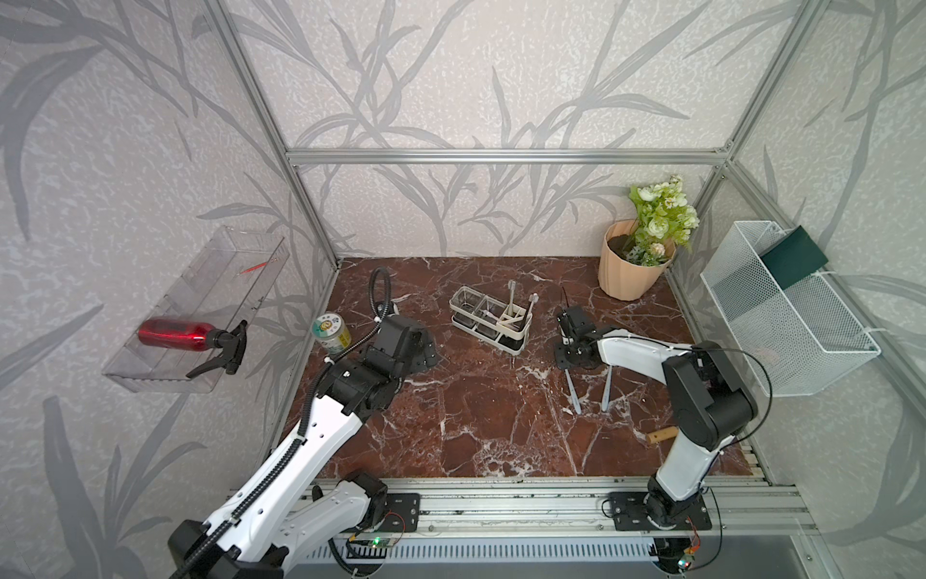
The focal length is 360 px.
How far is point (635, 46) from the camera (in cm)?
78.7
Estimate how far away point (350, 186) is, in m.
1.052
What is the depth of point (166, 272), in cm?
63.2
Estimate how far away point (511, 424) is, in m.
0.875
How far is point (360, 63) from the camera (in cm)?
81.1
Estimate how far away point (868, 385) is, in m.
0.635
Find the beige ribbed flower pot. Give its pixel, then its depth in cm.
(620, 277), 102.5 cm
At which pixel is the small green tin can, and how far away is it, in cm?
(330, 330), 95.1 cm
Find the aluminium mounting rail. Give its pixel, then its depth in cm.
(569, 508), 76.5 cm
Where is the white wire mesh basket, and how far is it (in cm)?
(798, 343), 62.8 cm
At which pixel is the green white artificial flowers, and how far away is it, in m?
(666, 222), 0.934 m
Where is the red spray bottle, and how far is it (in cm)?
(168, 333), 56.7 cm
